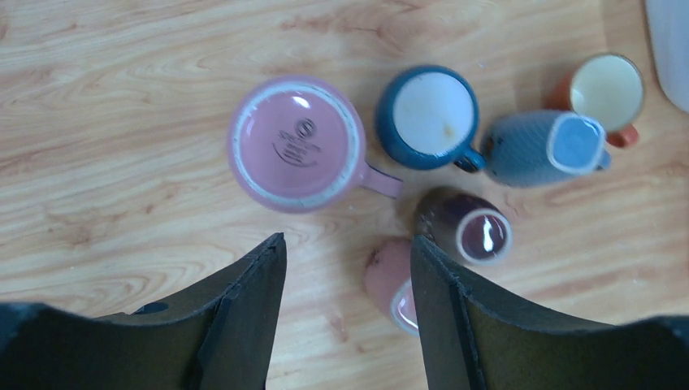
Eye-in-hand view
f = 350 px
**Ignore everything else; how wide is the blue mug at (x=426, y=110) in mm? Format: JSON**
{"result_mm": 79}

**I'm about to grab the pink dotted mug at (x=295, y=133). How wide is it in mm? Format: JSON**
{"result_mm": 82}

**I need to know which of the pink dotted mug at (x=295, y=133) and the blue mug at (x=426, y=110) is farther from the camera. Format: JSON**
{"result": "blue mug"}

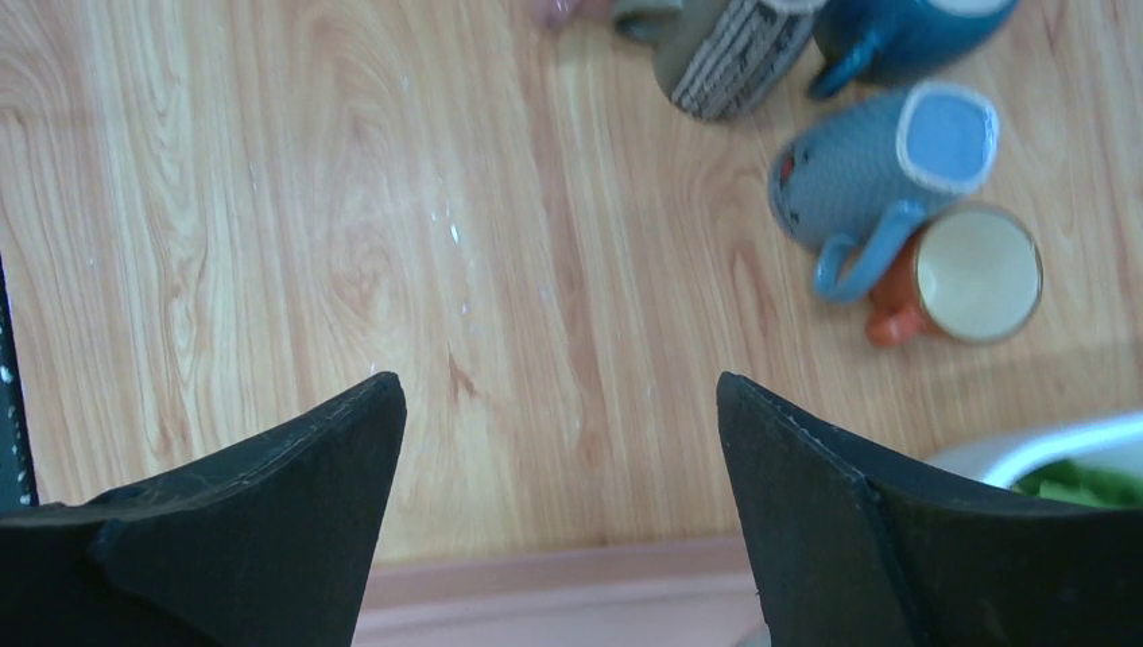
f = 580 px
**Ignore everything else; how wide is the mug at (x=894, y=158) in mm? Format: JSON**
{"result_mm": 65}

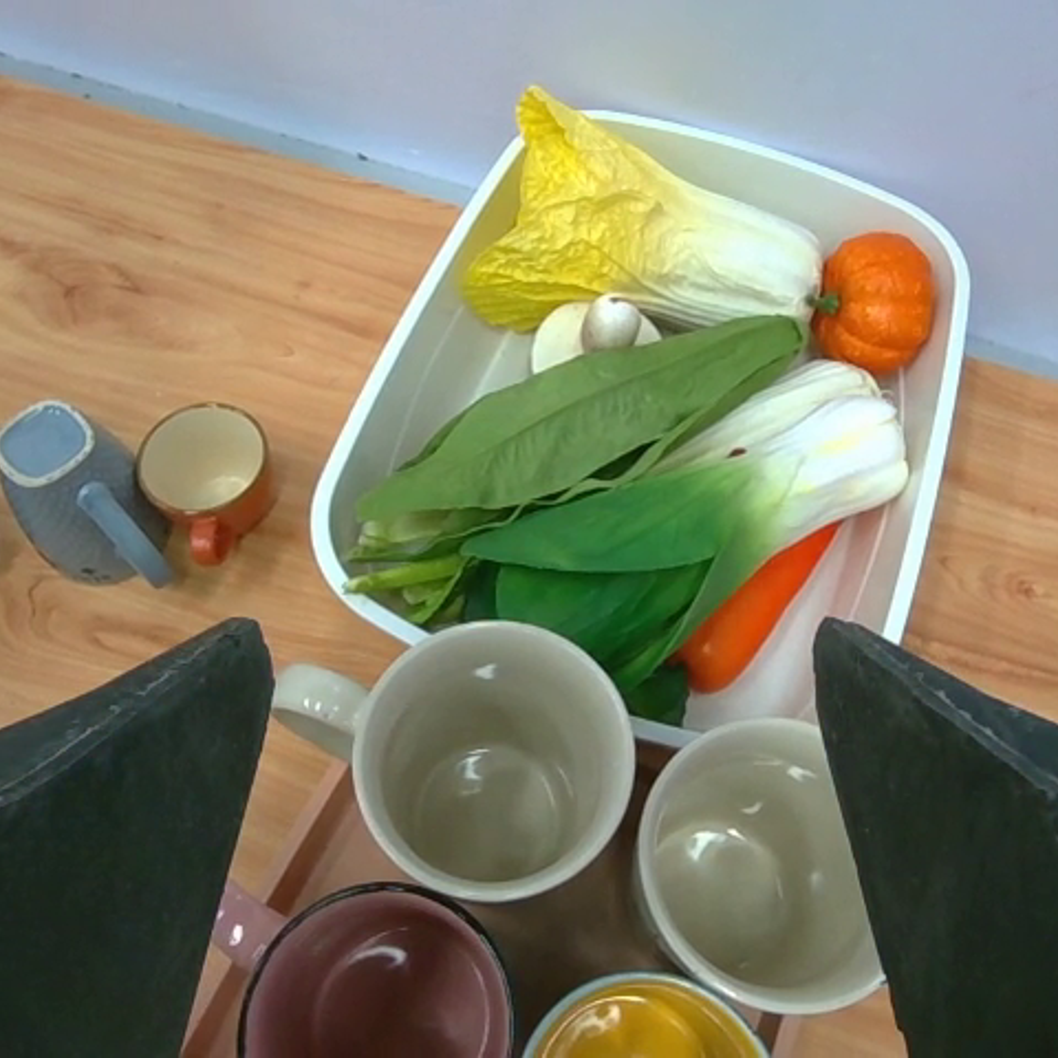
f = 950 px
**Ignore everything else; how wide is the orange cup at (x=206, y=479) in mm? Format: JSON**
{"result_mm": 61}

